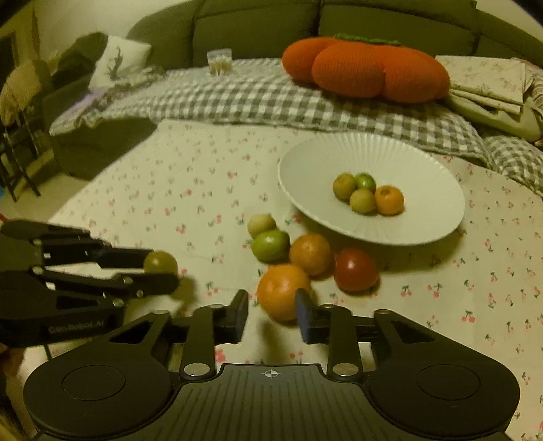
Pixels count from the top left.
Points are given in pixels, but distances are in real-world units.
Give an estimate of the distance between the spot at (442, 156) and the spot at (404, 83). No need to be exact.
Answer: 137 mm.
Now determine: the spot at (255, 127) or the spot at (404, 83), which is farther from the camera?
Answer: The spot at (255, 127).
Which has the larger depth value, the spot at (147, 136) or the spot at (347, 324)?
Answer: The spot at (147, 136).
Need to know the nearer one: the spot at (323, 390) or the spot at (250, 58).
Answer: The spot at (323, 390).
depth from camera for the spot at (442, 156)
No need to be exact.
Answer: 318 mm.
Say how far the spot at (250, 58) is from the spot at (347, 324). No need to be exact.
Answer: 1052 mm.
